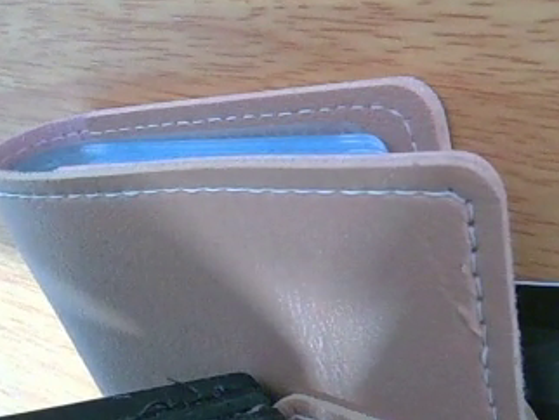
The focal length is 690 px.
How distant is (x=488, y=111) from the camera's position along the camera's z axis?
75 millimetres

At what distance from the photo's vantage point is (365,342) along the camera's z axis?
79 millimetres

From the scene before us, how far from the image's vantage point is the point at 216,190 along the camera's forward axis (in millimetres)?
81

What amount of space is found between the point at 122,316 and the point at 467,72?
0.06 meters

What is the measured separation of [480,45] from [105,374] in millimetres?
79

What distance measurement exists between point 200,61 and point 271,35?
0.01 meters

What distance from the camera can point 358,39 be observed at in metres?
0.08

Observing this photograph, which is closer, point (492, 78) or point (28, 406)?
point (492, 78)

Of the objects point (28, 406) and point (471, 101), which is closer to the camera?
point (471, 101)

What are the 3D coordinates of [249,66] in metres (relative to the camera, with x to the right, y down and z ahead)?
(-0.004, -0.018, 0.091)

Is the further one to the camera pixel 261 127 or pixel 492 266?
pixel 261 127

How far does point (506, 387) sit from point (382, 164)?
0.03 m

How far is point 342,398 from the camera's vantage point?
0.282 ft

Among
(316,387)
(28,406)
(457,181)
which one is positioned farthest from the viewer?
(28,406)

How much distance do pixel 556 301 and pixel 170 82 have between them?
6.0 cm

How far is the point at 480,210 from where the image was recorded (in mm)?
64

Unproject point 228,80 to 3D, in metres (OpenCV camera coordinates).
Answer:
(-0.007, -0.017, 0.094)

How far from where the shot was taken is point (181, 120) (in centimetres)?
9.9

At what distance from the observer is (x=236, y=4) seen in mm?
87

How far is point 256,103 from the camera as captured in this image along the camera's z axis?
0.294 ft

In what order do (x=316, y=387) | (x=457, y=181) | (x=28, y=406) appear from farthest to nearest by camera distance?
1. (x=28, y=406)
2. (x=316, y=387)
3. (x=457, y=181)

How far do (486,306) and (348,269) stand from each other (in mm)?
16

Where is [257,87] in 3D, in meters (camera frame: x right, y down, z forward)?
(-0.003, -0.016, 0.092)
